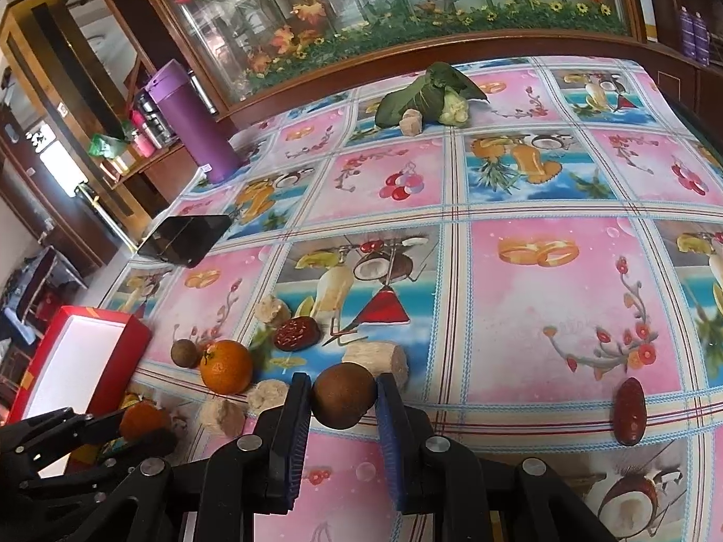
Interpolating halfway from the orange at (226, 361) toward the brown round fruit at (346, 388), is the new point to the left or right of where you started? right
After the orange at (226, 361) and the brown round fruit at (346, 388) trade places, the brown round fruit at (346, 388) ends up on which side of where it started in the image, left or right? left
